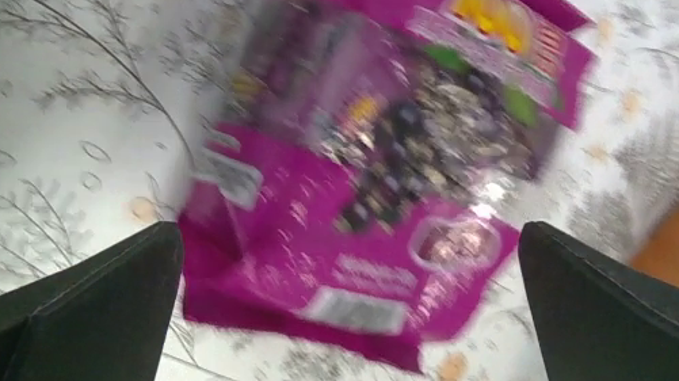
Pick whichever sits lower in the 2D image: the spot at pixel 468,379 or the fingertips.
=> the spot at pixel 468,379
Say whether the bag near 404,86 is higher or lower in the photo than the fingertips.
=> higher
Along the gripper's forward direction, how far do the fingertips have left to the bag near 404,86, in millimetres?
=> 64 millimeters
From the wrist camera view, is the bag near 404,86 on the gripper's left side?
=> no
